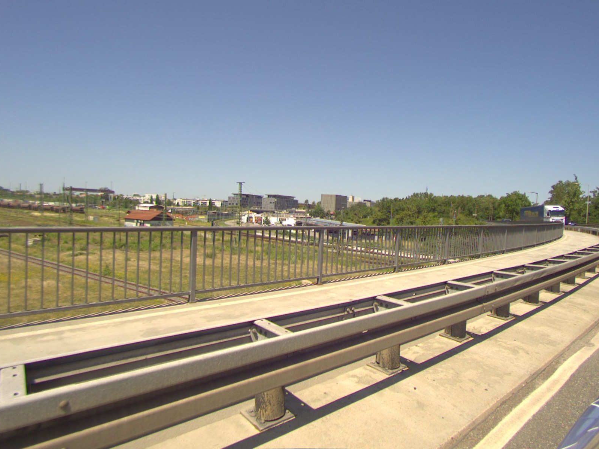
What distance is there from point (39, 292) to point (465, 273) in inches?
1675

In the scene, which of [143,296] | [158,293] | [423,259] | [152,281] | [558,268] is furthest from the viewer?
[152,281]

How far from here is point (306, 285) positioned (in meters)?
45.3

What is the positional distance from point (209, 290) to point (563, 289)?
37664 millimetres

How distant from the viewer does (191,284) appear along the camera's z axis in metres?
44.0

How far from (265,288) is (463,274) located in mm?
36205

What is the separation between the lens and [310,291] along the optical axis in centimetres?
4332

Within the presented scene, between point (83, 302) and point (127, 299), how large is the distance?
365cm

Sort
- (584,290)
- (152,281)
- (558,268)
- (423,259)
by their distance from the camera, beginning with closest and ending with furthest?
(558,268)
(584,290)
(423,259)
(152,281)

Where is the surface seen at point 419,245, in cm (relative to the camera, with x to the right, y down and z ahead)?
(280, 46, 864)

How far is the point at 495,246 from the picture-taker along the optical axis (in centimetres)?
1210

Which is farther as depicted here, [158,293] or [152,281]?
[152,281]

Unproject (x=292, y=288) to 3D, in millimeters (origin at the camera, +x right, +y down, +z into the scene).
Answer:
(-755, 7274, 43814)

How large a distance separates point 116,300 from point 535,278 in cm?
3762

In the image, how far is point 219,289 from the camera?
137 ft

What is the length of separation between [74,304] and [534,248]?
35.9 metres

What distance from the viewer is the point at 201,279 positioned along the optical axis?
45.9 meters

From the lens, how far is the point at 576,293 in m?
6.78

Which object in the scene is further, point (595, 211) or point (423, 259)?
point (595, 211)

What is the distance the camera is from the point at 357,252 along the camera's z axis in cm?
707

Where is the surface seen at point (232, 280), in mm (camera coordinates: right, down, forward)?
(-8505, 6825, 47555)

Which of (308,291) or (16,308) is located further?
(308,291)

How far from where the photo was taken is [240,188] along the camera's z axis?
76.3 m
